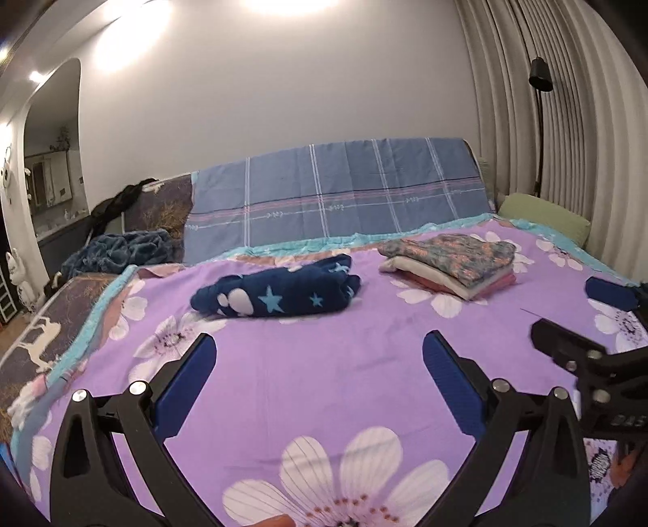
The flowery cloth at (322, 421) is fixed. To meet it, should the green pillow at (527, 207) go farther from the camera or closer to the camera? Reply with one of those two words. closer
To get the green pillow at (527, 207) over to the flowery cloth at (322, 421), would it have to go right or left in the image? left
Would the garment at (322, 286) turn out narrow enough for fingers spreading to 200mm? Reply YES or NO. YES
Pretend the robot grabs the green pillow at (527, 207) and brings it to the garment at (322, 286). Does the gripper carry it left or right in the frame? left
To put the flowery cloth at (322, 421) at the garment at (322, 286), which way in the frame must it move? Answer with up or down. up
